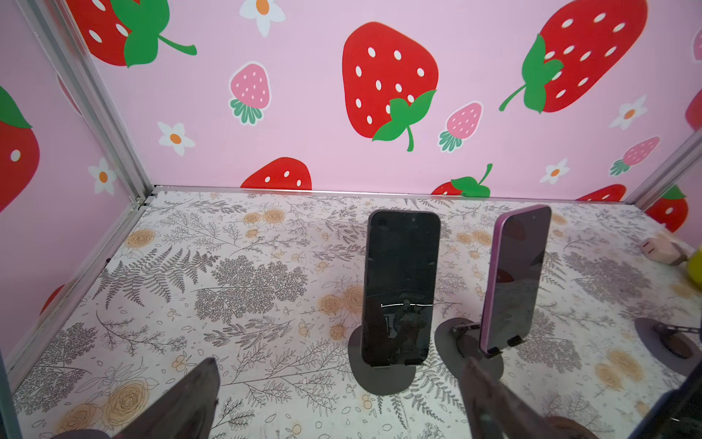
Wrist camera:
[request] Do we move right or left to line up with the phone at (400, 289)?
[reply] right
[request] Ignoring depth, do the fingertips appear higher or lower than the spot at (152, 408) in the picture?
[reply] higher
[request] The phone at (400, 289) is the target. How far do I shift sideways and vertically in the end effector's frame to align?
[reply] right 6.0 cm, down 6.9 cm
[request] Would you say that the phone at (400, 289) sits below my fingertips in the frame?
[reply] no
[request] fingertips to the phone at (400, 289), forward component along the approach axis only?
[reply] 12.9 cm
